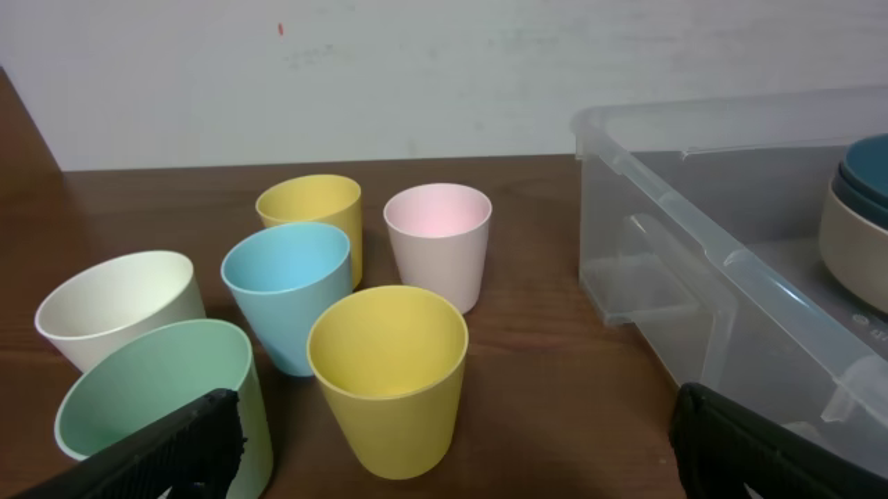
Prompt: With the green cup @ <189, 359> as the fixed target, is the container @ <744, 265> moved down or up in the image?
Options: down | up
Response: down

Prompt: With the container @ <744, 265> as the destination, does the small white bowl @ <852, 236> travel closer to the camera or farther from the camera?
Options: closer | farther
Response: closer

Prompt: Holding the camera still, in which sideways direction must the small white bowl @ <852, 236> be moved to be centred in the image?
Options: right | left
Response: left

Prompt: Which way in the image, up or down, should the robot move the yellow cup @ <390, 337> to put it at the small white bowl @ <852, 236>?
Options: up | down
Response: up

